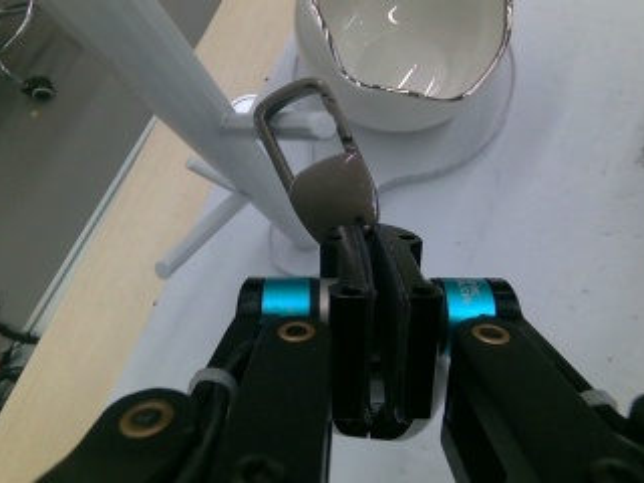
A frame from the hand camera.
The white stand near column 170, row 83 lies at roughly 5 in from the camera.
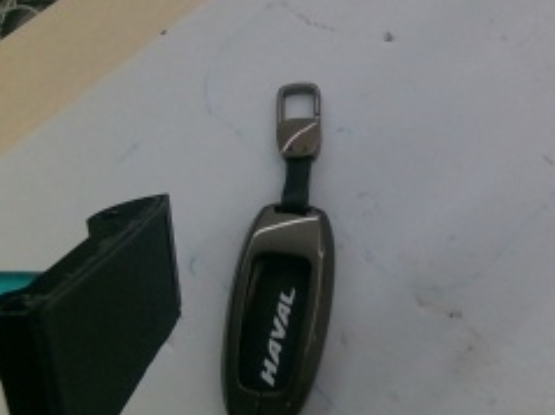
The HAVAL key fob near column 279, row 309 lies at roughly 8 in from the camera.
